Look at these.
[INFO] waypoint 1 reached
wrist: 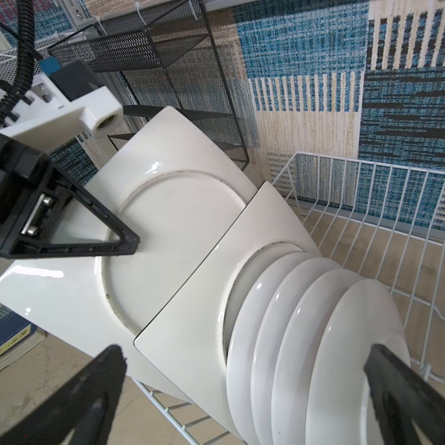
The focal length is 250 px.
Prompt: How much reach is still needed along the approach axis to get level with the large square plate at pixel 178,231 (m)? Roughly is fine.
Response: ~0.15 m

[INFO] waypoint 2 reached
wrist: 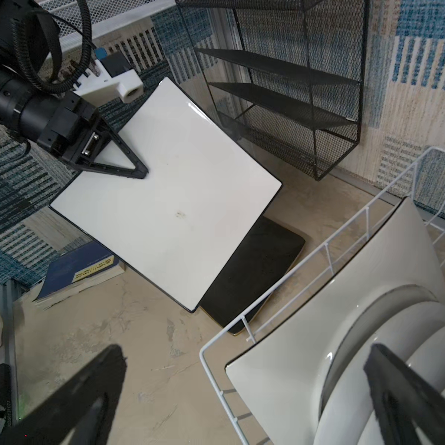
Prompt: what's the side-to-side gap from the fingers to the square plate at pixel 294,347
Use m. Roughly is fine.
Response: 0.04 m to the right

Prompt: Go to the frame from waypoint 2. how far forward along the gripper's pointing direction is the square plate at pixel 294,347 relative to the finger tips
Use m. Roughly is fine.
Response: ~0.06 m

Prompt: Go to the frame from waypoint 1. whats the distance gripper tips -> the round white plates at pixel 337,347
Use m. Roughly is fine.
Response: ~0.13 m

